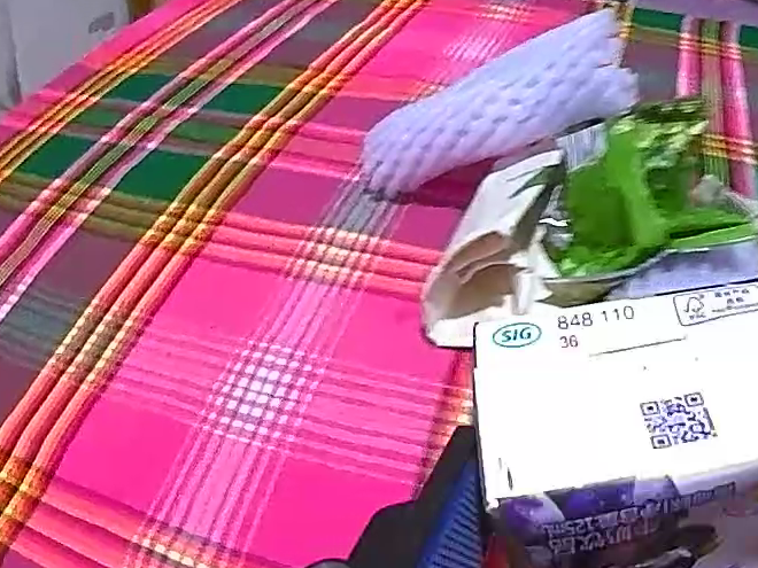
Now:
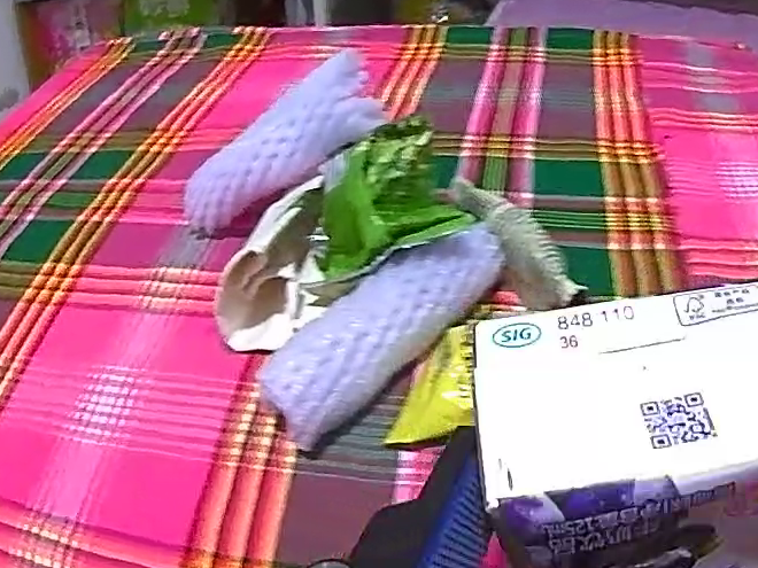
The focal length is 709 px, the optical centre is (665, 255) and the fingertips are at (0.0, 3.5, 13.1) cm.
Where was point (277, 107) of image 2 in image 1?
[497, 62]
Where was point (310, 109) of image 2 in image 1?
[559, 71]
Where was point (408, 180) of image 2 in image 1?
[672, 173]
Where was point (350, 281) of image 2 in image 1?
[607, 282]
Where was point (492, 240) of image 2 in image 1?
out of view
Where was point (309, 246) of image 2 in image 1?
[537, 231]
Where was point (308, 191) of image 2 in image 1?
[546, 166]
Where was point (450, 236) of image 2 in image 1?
[726, 245]
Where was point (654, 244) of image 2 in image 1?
out of view
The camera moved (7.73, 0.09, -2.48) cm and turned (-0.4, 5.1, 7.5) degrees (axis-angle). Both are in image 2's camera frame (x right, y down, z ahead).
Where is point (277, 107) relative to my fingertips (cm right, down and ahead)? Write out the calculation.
In image 1: (497, 62)
Lens distortion: too large to triangulate
Depth ≈ 26.4 cm
Right of the camera ≈ -16.5 cm
Down from the camera ≈ -6.3 cm
From the fingertips = (right, down, depth) − fingertips = (-16.5, -6.3, 26.4) − (0.0, 3.5, 13.1) = (-16.5, -9.8, 13.3) cm
Would the fingertips close on that exact spot? no
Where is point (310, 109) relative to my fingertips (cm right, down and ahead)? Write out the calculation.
In image 1: (559, 71)
Lens distortion: too large to triangulate
Depth ≈ 25.7 cm
Right of the camera ≈ -14.4 cm
Down from the camera ≈ -5.9 cm
From the fingertips = (right, down, depth) − fingertips = (-14.4, -5.9, 25.7) − (0.0, 3.5, 13.1) = (-14.4, -9.4, 12.6) cm
Would the fingertips close on that exact spot? no
